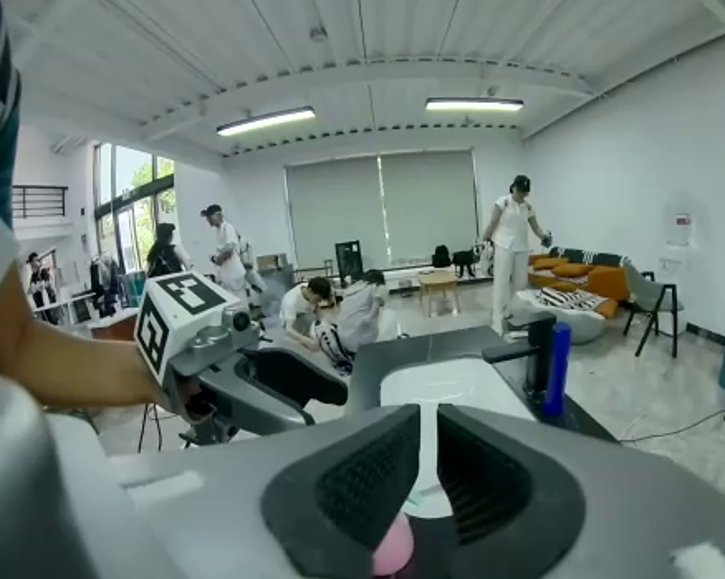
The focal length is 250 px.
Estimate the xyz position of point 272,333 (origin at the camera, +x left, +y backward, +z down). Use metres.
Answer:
(1.299, -3.623, 0.621)

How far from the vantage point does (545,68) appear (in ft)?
5.868

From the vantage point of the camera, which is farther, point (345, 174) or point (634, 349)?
point (345, 174)

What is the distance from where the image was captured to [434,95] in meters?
2.828

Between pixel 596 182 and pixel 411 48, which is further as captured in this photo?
pixel 596 182

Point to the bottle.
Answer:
(391,545)

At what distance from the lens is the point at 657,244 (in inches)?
59.78

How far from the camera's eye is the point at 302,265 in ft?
16.900

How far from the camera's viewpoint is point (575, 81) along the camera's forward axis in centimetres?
176.7

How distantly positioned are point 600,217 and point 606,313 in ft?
5.708

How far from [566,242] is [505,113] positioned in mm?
2468

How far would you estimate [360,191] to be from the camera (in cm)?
461.5

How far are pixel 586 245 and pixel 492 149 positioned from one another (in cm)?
256.8

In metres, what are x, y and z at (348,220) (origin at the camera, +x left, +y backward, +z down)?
(0.296, -4.797, -1.315)

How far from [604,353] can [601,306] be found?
473mm

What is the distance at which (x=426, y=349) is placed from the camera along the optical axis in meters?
0.806

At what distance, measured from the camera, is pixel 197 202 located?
4.833m

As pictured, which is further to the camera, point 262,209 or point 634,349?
point 262,209
